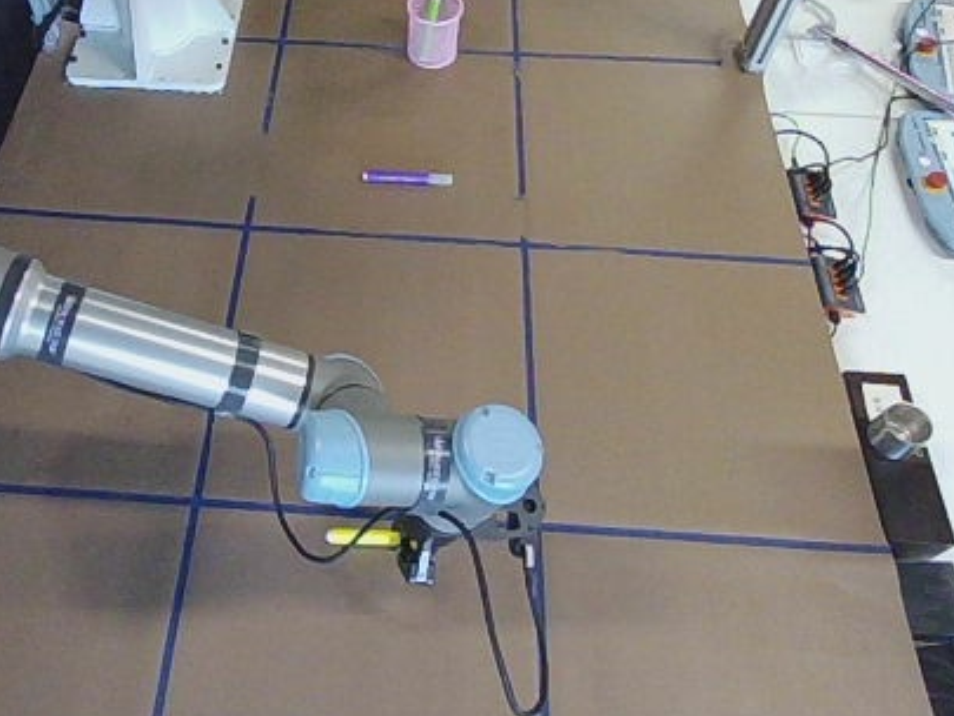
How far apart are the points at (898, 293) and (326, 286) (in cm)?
87.0
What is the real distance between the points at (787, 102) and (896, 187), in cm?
23.1
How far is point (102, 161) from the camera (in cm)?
133.4
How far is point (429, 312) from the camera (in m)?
1.18
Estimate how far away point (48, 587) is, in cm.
97.1
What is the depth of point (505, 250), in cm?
123.5
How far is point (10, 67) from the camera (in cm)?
157.2
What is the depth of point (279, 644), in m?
0.94
